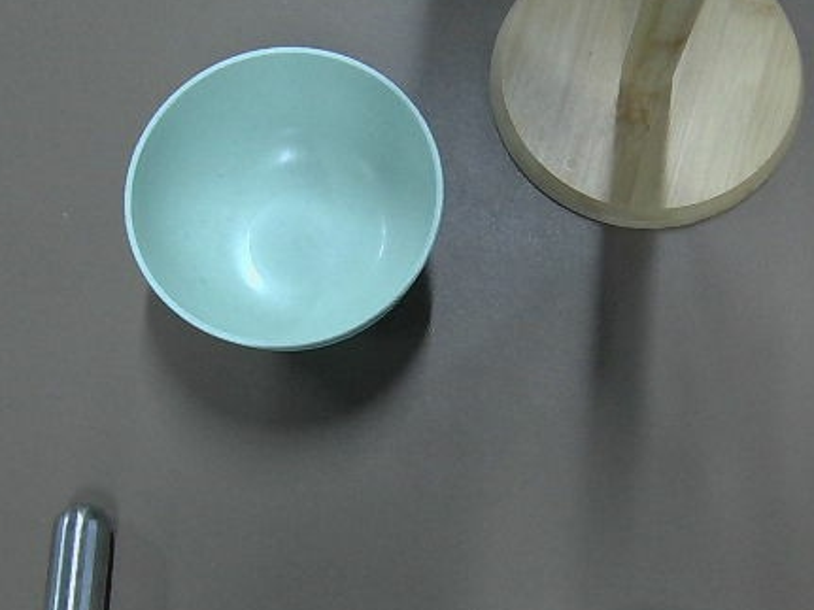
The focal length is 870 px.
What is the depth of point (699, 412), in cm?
40.1
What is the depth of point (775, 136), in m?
0.411
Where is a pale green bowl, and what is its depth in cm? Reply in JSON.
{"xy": [286, 180], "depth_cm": 42.0}
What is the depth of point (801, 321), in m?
0.407
